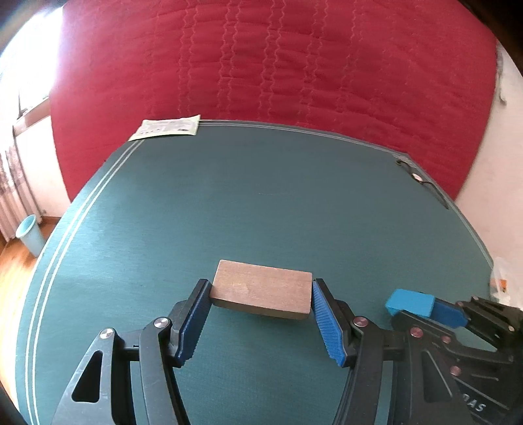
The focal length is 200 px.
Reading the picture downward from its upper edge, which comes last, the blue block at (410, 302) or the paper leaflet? the blue block
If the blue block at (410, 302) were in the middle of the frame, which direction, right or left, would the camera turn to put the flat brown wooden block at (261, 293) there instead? left
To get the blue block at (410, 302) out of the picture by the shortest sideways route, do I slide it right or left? right
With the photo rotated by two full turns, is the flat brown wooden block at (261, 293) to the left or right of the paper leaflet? right
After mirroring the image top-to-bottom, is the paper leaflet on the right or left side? left
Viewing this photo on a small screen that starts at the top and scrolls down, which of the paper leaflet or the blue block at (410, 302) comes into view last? the blue block
